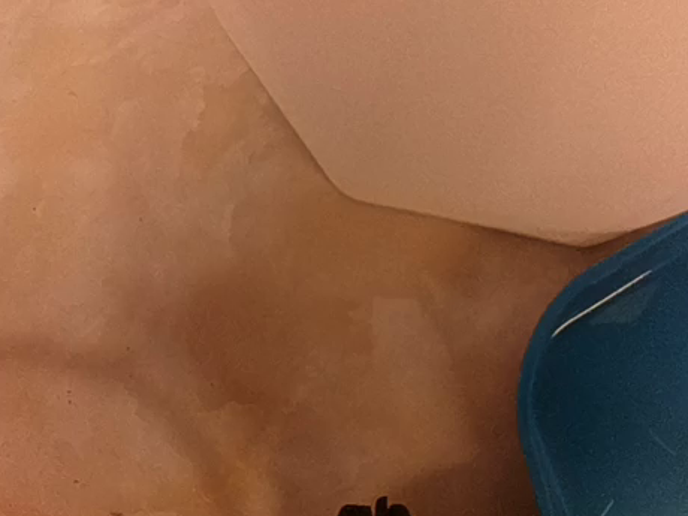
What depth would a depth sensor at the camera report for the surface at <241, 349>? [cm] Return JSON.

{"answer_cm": 11.8}

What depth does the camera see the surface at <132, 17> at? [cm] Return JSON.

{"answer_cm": 14.3}

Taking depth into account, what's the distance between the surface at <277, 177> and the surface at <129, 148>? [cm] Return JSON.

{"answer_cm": 4.2}

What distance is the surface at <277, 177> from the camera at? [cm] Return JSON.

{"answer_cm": 12.8}

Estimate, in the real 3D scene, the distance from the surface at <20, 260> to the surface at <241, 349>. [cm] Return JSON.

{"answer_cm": 6.7}

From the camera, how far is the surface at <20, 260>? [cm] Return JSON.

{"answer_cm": 12.4}

